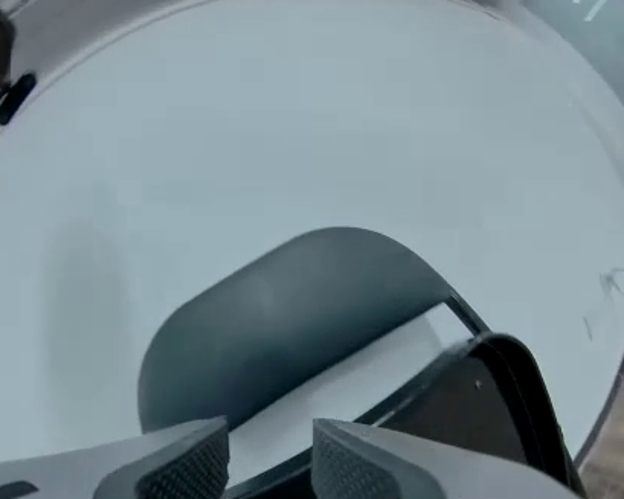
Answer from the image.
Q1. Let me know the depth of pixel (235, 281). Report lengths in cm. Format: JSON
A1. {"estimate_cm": 30.7}

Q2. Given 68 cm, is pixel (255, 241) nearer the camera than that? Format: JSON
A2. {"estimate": true}

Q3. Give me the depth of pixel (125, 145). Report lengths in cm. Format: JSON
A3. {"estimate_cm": 42.5}

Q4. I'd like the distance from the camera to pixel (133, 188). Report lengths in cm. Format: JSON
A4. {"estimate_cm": 38.6}

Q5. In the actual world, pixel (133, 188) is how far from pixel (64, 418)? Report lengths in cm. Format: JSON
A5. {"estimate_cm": 48.2}

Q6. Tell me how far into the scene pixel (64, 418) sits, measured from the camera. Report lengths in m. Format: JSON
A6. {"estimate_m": 0.195}

